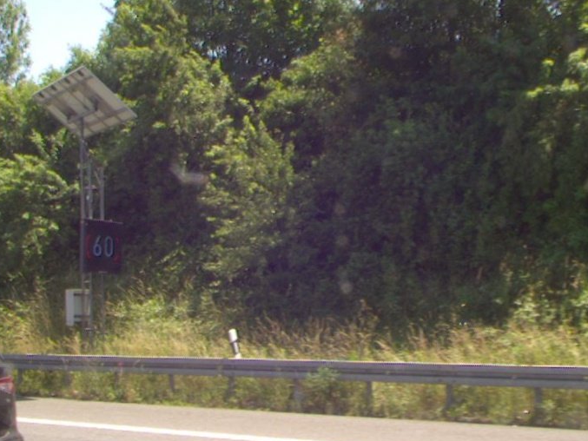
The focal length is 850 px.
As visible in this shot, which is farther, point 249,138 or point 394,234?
point 249,138

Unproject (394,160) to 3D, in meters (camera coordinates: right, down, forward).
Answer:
(2.11, -1.19, 18.24)

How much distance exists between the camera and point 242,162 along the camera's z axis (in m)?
19.8

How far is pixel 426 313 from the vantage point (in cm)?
1734

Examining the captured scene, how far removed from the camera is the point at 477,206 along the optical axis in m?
18.9

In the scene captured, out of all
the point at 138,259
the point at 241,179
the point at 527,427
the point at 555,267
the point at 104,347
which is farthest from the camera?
the point at 138,259

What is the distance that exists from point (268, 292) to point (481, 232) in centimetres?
491

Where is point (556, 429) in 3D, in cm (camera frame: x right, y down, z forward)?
(361, 276, 1162)

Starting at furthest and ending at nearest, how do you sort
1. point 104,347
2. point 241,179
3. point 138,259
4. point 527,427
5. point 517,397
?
point 138,259 → point 241,179 → point 104,347 → point 517,397 → point 527,427

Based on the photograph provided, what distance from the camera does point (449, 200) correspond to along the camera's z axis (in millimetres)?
18983

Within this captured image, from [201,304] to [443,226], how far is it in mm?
6035

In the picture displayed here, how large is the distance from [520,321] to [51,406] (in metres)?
8.68

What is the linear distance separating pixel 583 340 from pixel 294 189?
290 inches

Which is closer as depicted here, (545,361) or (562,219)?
(545,361)

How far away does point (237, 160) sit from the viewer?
19.8m

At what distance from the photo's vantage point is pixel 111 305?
21.2 meters

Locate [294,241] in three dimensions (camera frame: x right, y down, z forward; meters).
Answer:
(0.01, 0.46, 18.84)

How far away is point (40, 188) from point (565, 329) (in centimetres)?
1533

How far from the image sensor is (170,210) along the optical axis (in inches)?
908

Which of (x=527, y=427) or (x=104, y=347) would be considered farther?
(x=104, y=347)

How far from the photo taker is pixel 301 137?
75.3 feet

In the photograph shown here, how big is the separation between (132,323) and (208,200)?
4.13m

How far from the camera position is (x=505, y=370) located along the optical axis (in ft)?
40.4
